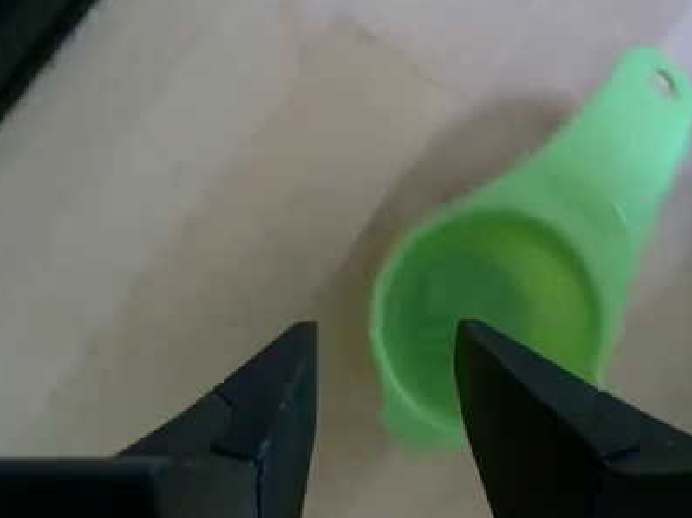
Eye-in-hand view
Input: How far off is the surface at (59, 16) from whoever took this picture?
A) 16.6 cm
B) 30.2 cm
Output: A
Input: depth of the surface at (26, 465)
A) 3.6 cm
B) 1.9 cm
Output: A
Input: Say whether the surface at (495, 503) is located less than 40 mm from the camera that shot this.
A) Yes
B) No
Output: B
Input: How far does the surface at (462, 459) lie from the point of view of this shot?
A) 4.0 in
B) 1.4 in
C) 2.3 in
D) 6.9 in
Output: D
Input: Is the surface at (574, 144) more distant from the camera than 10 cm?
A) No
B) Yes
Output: B
